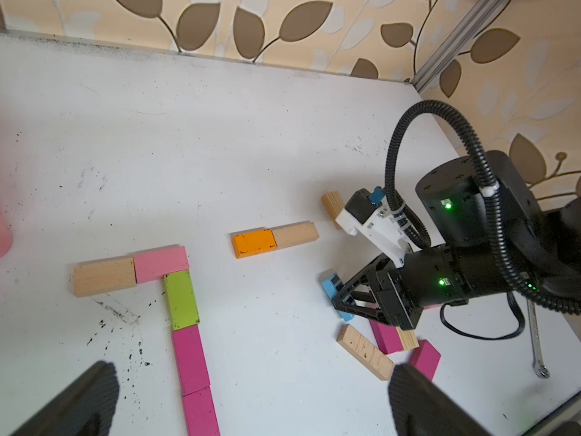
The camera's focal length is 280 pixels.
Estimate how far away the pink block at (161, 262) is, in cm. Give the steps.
Actual size: about 6.0 cm
Edge pixels: (135, 269), (187, 257)
Size in pixels = sqrt((187 - 135)^2 + (269 - 257)^2) = 53 px
Depth = focal length * actual size / size in pixels = 280 * 6.0 / 53 = 31.7 cm
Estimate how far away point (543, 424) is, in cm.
41.2
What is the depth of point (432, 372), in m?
0.378
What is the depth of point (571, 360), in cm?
48.9
